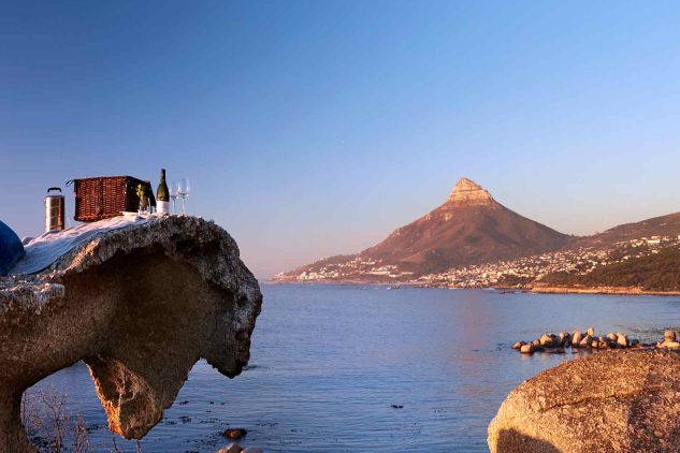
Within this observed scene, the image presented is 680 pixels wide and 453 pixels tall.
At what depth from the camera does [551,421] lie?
8180mm

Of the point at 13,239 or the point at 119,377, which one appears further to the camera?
the point at 119,377

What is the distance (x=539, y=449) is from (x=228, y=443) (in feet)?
69.5

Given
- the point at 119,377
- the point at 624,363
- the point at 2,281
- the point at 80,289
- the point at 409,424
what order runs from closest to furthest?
the point at 2,281 → the point at 80,289 → the point at 119,377 → the point at 624,363 → the point at 409,424

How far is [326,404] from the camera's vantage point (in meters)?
36.8

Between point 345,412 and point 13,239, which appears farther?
point 345,412

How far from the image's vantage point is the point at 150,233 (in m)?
5.86

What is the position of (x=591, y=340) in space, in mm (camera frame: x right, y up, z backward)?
(24471, -11457, -63742)

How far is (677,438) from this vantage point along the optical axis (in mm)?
7747

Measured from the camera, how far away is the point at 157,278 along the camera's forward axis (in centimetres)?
654

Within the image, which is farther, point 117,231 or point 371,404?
point 371,404

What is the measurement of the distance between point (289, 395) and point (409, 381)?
11091 mm

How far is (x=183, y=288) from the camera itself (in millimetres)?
6740

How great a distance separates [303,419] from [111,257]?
93.8 ft

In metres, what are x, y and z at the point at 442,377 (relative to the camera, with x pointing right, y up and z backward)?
(7.72, -11.74, -48.15)

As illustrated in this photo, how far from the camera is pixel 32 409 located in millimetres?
27415

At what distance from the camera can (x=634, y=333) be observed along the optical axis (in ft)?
242

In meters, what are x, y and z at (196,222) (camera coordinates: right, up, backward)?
(-1.53, 0.04, -6.32)

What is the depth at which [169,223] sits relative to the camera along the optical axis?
604 cm

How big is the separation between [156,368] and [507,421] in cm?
493

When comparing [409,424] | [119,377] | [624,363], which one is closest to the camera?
[119,377]

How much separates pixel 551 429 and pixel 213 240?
500 centimetres

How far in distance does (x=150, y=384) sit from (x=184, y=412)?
28.6 meters
